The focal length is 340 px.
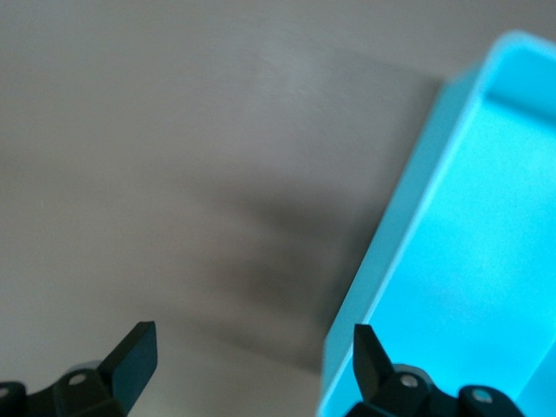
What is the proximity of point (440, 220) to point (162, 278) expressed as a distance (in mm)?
299

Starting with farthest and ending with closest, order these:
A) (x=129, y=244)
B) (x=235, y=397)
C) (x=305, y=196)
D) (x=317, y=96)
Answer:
(x=235, y=397) → (x=129, y=244) → (x=305, y=196) → (x=317, y=96)

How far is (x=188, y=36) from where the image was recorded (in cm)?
31.6

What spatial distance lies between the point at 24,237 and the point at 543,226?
0.548 m

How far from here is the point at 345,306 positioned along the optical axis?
343mm

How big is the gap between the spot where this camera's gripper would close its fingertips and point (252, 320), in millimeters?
220

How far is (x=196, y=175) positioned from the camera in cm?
34.4

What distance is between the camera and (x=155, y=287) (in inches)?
14.75

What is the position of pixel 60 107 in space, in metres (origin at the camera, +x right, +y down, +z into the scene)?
(-0.224, -0.105, 0.339)

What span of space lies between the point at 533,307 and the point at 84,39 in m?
0.527

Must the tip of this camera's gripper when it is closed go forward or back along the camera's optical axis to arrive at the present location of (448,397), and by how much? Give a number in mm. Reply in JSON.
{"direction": "back", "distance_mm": 59}

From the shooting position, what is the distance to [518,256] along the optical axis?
0.337m

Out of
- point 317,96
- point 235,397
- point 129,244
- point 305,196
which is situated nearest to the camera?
point 317,96

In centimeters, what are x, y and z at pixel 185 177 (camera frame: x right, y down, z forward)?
(-9.7, -3.3, 34.5)

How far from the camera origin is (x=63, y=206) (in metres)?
0.362

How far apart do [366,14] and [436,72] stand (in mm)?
83

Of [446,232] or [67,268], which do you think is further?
[67,268]

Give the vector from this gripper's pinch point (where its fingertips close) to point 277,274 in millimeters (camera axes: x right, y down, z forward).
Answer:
(8, 9, 197)

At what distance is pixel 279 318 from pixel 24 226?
0.301 m

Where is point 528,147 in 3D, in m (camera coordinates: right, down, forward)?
(0.234, -0.059, 0.314)

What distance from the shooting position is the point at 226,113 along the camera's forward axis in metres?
0.329

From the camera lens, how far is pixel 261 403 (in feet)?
1.301

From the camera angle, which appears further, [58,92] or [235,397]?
[235,397]

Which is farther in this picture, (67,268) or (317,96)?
(67,268)

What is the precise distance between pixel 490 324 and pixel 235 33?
0.393m

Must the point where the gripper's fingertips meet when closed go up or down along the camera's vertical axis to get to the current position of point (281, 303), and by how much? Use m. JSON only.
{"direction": "down", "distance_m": 0.043}

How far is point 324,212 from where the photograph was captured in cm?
34.2
